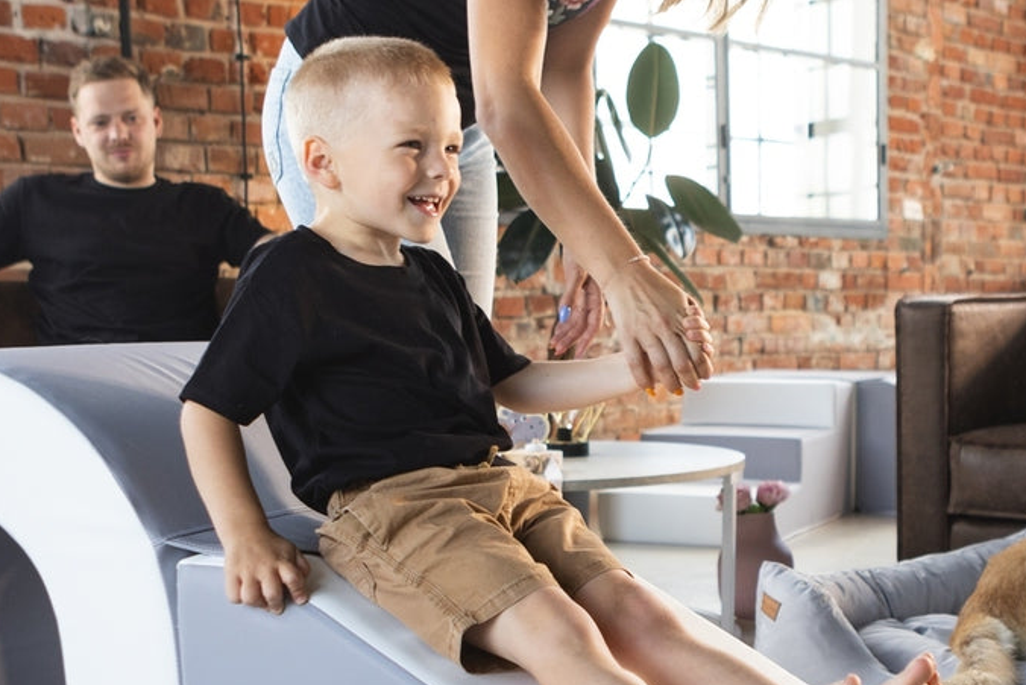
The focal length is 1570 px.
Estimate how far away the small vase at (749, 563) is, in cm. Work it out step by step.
Edges: (747, 510), (746, 626)
Physical size: about 26.2 cm
Size in the image = sqrt((747 - 746)^2 + (626 - 510)^2) = 116 px
Depth = focal length * physical size / size in the image = 1570 * 26.2 / 116 = 354.6 cm
